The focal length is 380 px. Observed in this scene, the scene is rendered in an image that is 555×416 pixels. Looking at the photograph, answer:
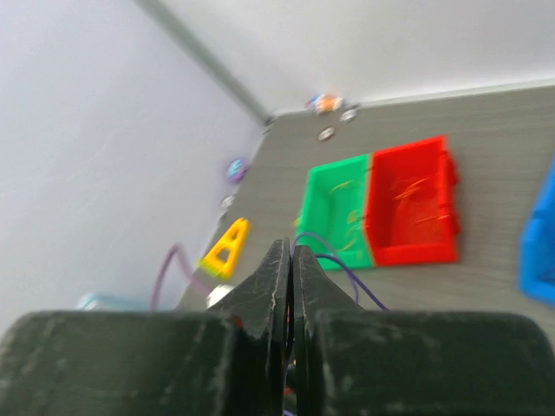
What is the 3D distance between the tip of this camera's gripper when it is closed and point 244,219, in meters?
0.70

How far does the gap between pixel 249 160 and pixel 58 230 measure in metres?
0.47

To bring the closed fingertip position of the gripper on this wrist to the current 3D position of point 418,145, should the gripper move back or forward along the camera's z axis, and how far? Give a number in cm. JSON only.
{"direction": "forward", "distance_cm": 40.7}

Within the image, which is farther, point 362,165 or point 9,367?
point 362,165

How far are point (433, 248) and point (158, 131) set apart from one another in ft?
2.13

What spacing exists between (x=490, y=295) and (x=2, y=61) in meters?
0.85

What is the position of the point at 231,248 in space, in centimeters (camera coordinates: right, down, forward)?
(-9.9, 8.7, 81.9)

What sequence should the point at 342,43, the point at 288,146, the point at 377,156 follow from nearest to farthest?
the point at 377,156, the point at 342,43, the point at 288,146

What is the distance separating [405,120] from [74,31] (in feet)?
2.16

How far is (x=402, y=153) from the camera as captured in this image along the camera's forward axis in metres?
0.58

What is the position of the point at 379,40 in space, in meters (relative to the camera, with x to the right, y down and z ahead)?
(0.183, -0.300, 0.659)

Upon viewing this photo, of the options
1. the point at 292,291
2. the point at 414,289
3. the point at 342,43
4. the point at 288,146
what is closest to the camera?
the point at 292,291

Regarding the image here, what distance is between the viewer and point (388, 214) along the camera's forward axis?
59.6 cm

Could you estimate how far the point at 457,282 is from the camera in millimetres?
495

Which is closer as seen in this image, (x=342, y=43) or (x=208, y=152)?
(x=342, y=43)

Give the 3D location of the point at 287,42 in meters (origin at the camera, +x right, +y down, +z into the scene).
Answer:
(0.021, -0.340, 0.767)

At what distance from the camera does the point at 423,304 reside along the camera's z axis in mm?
510

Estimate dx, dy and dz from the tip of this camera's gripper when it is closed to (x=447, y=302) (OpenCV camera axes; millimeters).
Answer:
(224, 111, 341)

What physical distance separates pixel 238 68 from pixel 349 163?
458 millimetres

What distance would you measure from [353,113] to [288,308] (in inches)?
30.27

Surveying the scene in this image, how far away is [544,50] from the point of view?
0.54m

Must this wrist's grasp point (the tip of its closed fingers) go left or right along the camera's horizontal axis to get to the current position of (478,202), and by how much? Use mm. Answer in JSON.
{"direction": "right", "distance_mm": 290}

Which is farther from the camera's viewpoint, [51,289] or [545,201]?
[51,289]

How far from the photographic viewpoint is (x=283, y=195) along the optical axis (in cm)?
82.4

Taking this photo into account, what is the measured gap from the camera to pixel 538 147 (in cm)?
51.5

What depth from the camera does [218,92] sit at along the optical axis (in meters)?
0.96

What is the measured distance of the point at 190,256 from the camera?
950 millimetres
